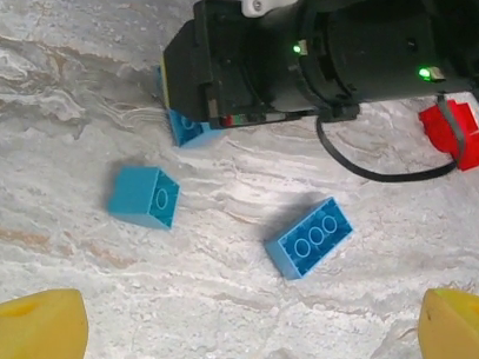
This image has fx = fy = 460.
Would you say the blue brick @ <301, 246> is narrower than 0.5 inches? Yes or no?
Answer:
no
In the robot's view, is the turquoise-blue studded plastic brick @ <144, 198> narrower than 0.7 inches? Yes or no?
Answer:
no
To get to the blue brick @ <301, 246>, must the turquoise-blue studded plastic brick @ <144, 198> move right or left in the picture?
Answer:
right
